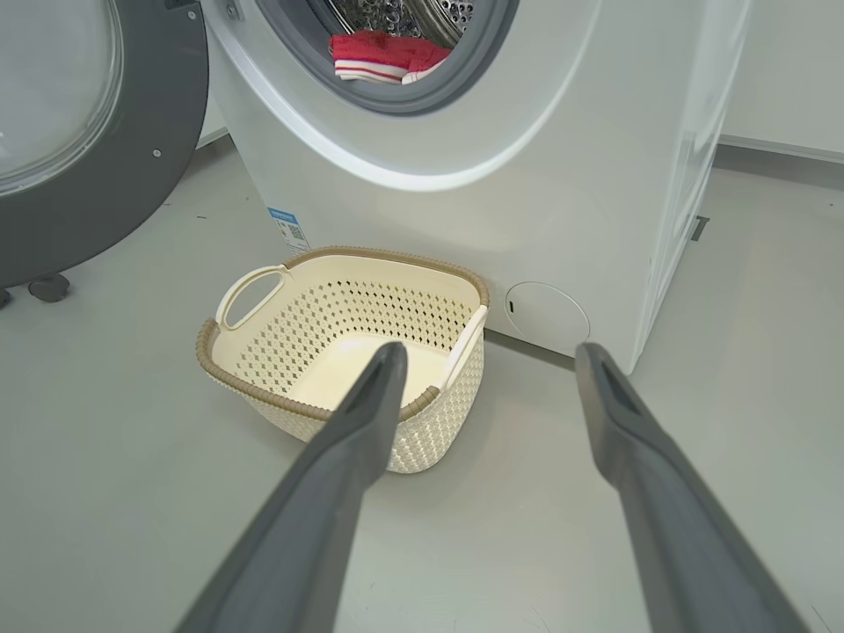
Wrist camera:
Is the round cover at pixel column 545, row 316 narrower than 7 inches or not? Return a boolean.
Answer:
True
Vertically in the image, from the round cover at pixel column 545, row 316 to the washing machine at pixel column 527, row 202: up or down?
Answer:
Up.
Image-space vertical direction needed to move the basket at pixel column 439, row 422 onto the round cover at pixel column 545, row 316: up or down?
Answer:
Up.
